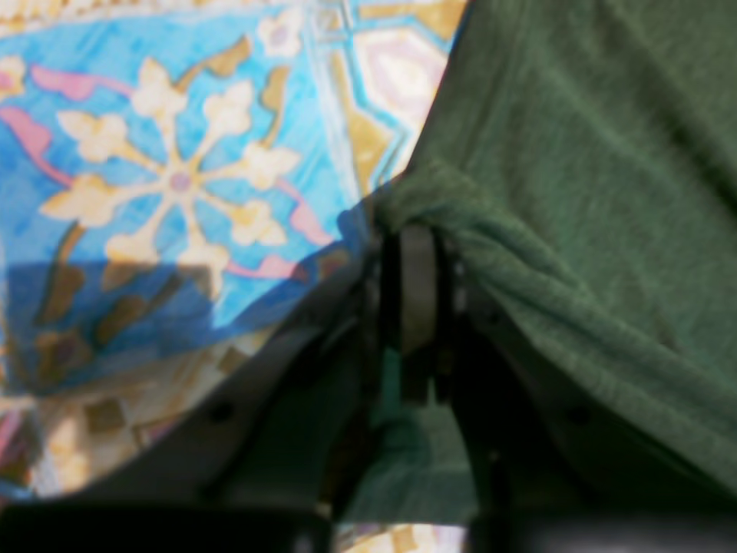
the depth at point (18, 261), in millimetres? About 110 millimetres from the camera.
Please tell me the depth of point (117, 422) as seen from the camera. Use millimetres. Somewhere near 114 millimetres.
I want to know how far point (18, 261) is from point (229, 72). Use millimetres. They're about 72 millimetres apart.
From the camera, how far is point (557, 193), in millimetres? It's 135 millimetres away.
Can you tell how far point (187, 345) is from the camera, in millimetres? Somewhere near 118 millimetres.
In three-dimensional space, how far apart are point (187, 345) and point (382, 433), in millimetres? I'd say 59 millimetres.
